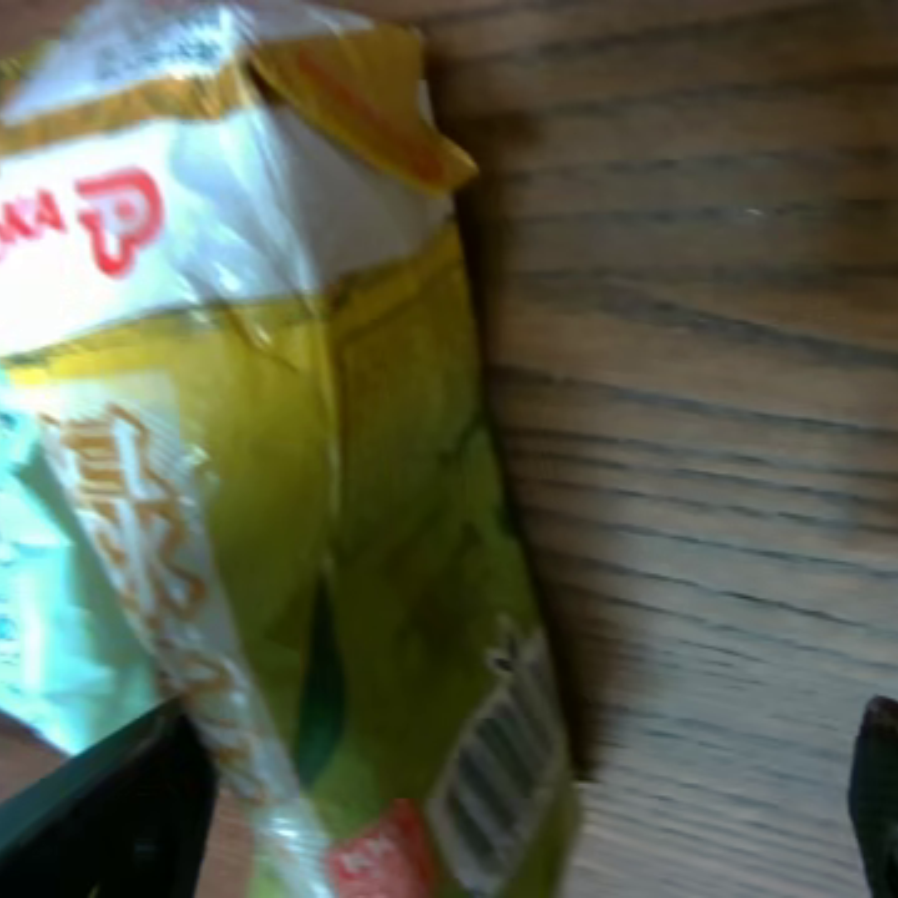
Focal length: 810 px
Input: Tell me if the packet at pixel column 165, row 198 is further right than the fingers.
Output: No.
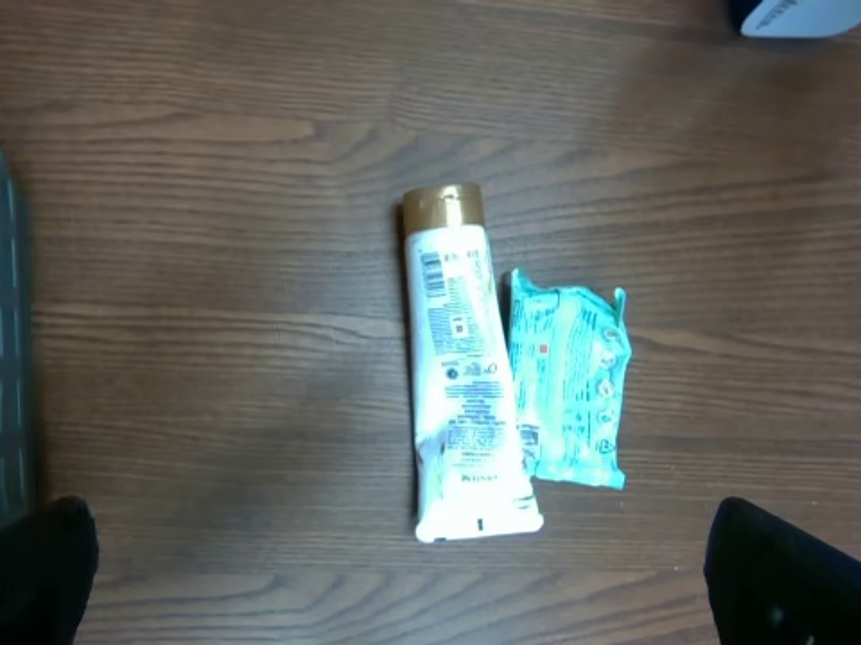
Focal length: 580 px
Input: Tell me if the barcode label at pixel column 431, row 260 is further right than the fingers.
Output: Yes.
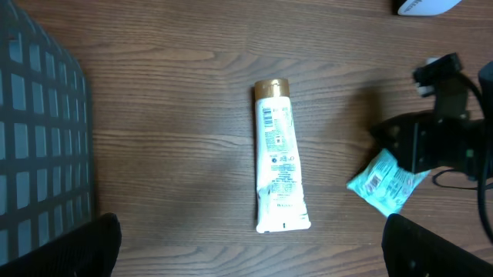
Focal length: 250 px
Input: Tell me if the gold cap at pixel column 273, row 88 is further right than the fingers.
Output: Yes.
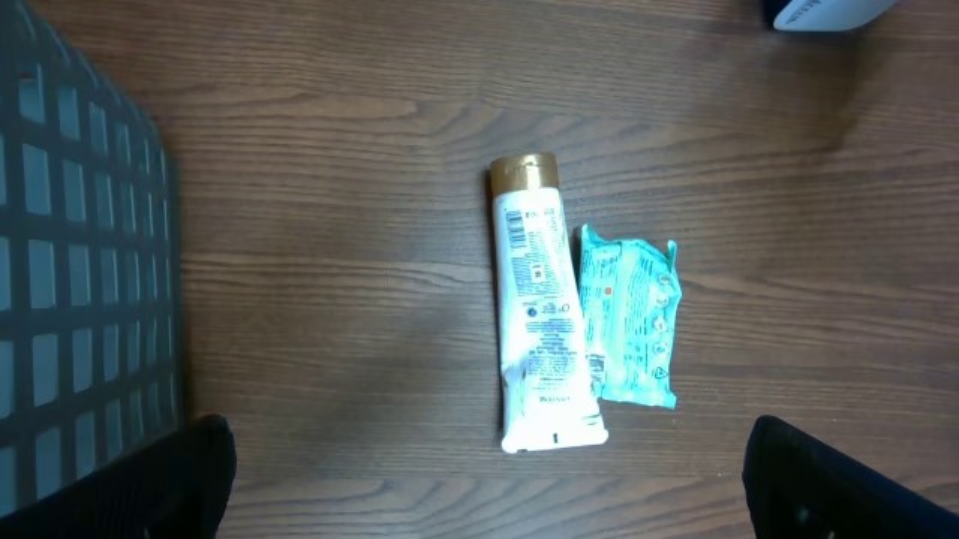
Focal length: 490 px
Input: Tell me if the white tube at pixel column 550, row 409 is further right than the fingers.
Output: Yes.
